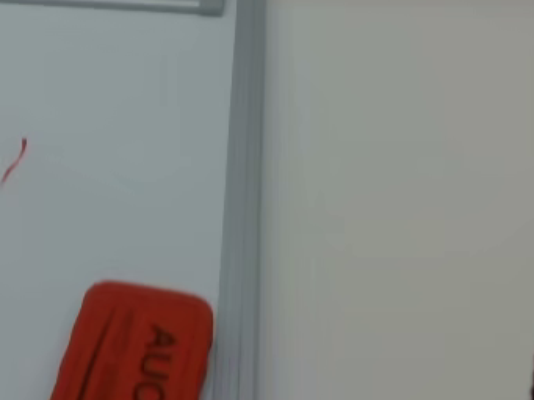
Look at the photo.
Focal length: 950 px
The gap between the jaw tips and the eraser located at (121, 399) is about 0.271 meters.
